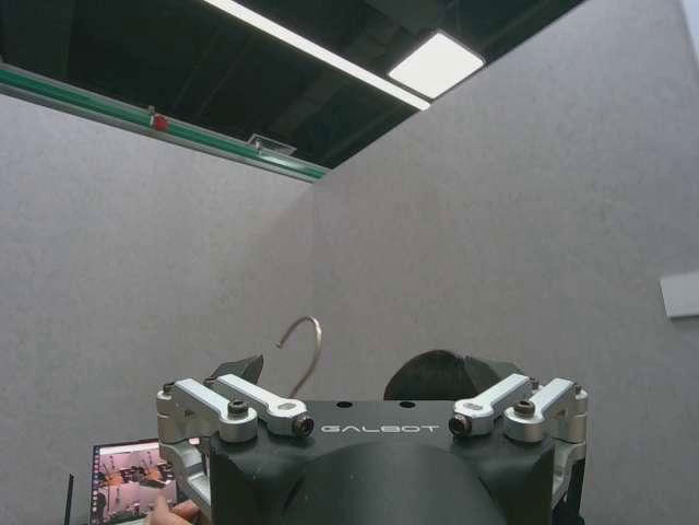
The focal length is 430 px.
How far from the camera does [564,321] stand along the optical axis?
110.0 cm

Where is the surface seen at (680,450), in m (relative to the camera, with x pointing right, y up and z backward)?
(0.685, -0.379, -0.863)

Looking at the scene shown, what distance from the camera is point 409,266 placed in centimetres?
159.5

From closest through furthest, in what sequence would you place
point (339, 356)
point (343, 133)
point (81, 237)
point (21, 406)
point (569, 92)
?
point (569, 92)
point (21, 406)
point (81, 237)
point (339, 356)
point (343, 133)

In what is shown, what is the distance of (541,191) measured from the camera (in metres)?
1.204

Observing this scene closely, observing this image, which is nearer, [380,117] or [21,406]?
[21,406]

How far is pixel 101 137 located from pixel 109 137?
3.1cm

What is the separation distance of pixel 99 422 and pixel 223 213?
0.941m

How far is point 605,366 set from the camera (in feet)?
3.283

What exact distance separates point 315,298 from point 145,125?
8.008 feet

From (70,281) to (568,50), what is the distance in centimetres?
175.0

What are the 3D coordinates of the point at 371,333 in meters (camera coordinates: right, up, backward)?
(0.109, -0.275, -1.712)

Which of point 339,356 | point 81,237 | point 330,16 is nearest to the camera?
point 81,237

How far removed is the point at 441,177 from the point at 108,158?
4.203ft

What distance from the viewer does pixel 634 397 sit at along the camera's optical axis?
0.945 m

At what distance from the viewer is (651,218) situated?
0.969 meters

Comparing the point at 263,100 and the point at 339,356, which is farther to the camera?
the point at 263,100

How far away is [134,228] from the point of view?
1.660m

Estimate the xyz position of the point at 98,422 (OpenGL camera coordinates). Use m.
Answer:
(-0.841, -0.542, -1.446)

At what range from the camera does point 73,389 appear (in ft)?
4.671

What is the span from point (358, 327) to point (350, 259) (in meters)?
0.307

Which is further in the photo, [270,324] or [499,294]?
[270,324]

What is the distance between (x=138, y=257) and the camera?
5.396 feet
